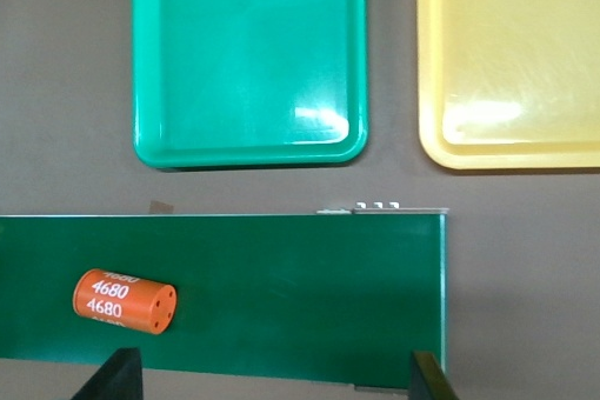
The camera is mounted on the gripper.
[request] How far does the arm still need to advance before the fingertips are even with the orange cylinder?
(a) 24.0 cm
(b) 43.8 cm
[reply] (a) 24.0 cm
[request] do i go right to grab the orange cylinder?
(a) No
(b) Yes
[reply] (a) No
[request] how far is the hand from the yellow tray seen at [551, 12] at the finger tips
(a) 21.0 cm
(b) 42.4 cm
[reply] (b) 42.4 cm
[request] Is the gap between the fingertips and the green tray seen at [251, 42] smaller than 98 cm?
(a) No
(b) Yes
[reply] (b) Yes
